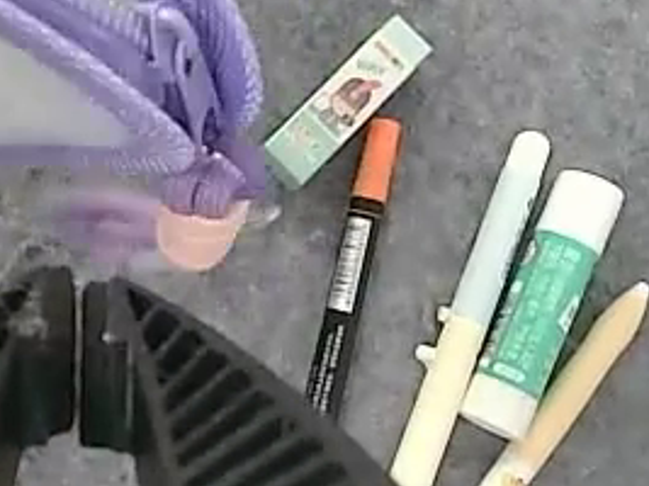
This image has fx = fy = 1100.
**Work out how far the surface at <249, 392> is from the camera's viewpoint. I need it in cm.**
The surface at <249, 392> sits about 11.3 cm away.

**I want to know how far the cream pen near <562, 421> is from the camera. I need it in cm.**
Somewhere near 35.0 cm.

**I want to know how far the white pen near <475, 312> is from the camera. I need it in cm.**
It's about 34.4 cm away.

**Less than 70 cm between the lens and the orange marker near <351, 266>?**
Yes.

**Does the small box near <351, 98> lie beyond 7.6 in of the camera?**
Yes.

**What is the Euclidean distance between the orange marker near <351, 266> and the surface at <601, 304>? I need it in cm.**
Just about 8.1 cm.

